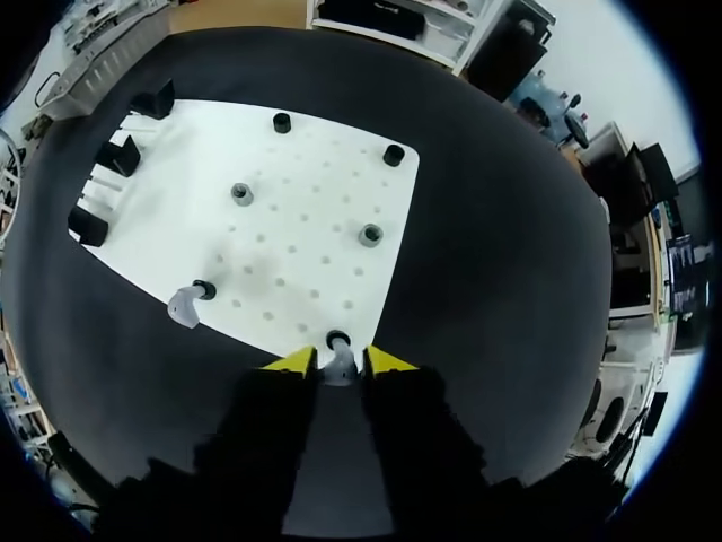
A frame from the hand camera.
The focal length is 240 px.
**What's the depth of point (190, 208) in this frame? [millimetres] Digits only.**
129

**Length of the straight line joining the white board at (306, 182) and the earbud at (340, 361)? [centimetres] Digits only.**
10.6

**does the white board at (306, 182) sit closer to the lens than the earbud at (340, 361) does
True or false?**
false

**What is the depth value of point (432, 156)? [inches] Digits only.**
6.6

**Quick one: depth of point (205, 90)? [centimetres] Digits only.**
15.4

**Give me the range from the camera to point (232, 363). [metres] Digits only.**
0.123

